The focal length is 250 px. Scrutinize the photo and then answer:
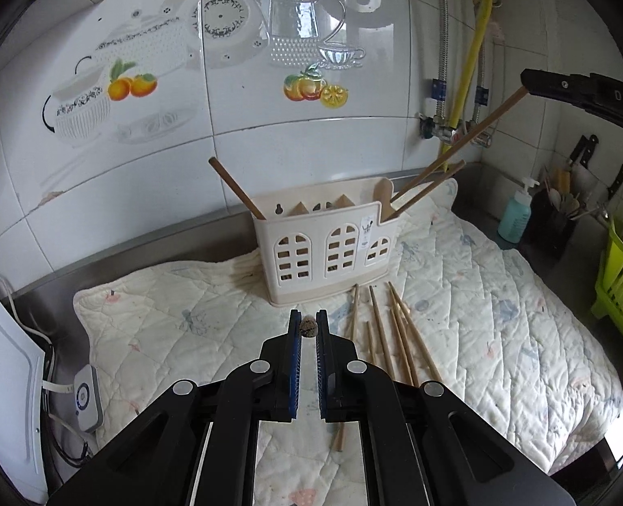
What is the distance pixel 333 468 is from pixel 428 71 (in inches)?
23.72

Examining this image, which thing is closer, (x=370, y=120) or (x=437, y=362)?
(x=437, y=362)

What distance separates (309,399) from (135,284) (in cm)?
28.3

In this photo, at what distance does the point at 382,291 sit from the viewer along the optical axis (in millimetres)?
361

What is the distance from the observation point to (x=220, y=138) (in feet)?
0.929

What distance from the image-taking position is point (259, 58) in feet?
0.783

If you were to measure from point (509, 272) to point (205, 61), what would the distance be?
58.8 centimetres

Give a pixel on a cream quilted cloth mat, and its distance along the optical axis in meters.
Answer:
(491, 316), 0.303 meters

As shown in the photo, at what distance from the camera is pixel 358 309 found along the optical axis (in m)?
0.337

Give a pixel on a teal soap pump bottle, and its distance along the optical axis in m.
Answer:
(515,213), 0.423 m

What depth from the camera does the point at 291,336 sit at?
0.327ft

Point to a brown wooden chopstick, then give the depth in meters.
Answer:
(309, 327), 0.121 meters

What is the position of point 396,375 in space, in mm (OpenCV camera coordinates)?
(100, 143, 257)

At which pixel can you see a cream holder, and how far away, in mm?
(328, 251), 306 mm

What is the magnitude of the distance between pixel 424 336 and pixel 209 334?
287 millimetres

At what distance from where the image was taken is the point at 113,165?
0.230 m

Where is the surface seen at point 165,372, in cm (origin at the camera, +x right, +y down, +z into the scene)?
(-18.6, 15.2, 25.4)

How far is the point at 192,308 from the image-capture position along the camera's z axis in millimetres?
338

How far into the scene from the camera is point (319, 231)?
0.282 m

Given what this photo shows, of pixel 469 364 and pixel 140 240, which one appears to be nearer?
pixel 469 364

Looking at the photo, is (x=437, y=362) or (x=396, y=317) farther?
(x=396, y=317)
